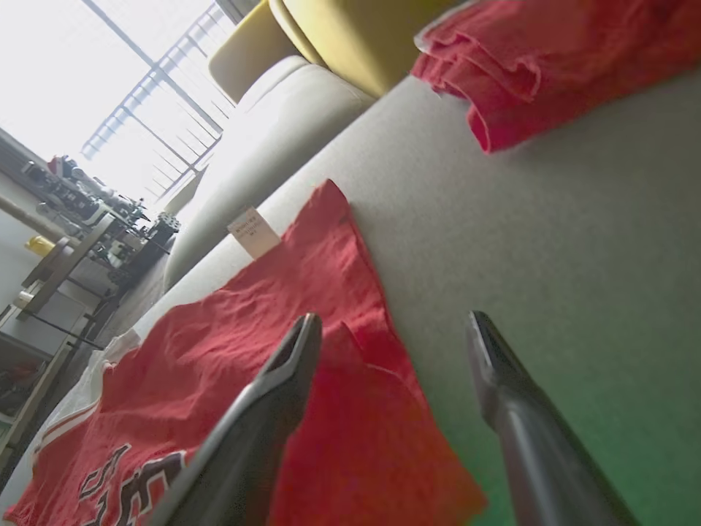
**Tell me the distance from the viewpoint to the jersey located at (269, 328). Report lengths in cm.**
About 22.7 centimeters.

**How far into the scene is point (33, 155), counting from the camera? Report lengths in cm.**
356.4 centimeters.

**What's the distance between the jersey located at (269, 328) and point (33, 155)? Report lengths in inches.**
My estimate is 177.3 inches.

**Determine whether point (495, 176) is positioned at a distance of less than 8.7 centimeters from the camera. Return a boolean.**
false

